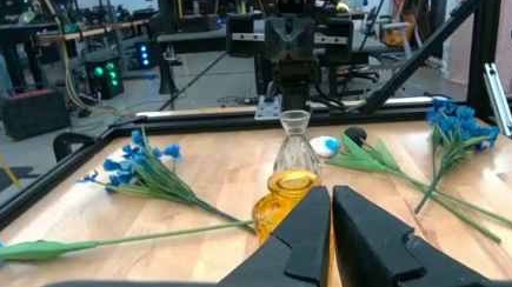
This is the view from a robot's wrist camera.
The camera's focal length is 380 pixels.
[request] Would the leaf located at (31, 251) sit on the left once the photo is rotated through 180 degrees?
[reply] no
[request] To decrease the gap between the green stem located at (243, 224) and the leaf located at (31, 251) by moving only the green stem located at (243, 224), do I sweep it left or right in the image?
[reply] left
